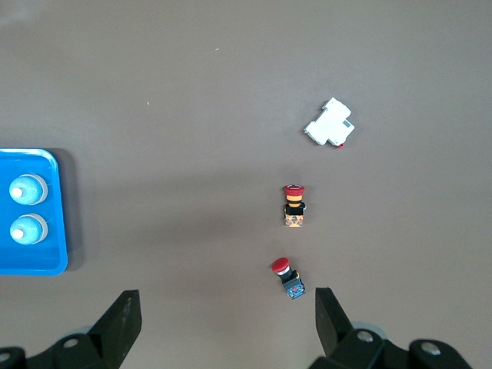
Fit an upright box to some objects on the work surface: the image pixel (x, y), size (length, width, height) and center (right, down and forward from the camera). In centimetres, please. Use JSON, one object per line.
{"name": "small toy figurine", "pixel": [294, 208], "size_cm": [7.9, 3.7, 3.0], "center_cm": [9.4, 4.0, 57.8]}
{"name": "small toy figurine", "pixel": [290, 280], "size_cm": [8.2, 3.8, 3.3], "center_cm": [8.8, 18.6, 60.1]}

